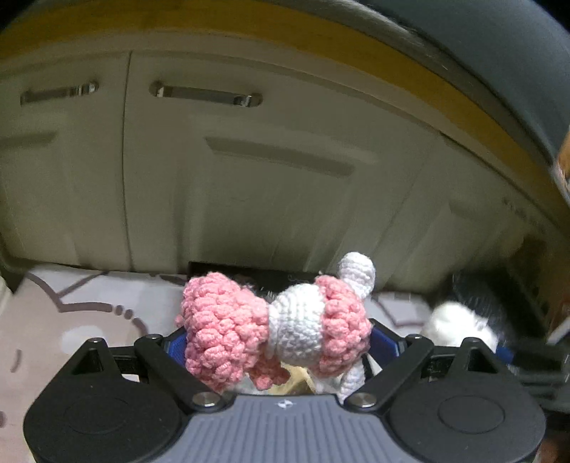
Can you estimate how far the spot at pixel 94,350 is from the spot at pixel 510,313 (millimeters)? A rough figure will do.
636

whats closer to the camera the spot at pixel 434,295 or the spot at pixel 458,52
spot at pixel 458,52

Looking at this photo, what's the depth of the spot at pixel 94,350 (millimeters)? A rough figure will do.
70

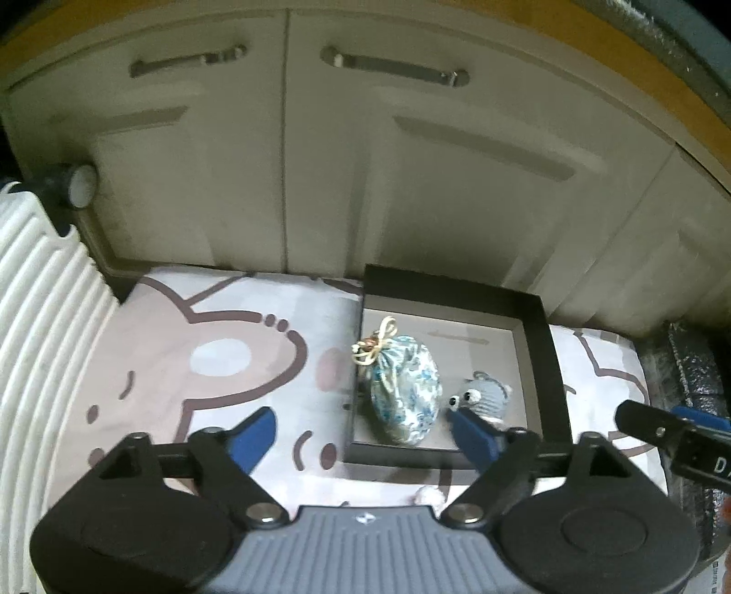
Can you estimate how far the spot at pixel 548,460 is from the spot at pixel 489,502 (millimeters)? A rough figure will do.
32

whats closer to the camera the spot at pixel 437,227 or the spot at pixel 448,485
spot at pixel 448,485

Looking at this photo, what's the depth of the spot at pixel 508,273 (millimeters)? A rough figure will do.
364

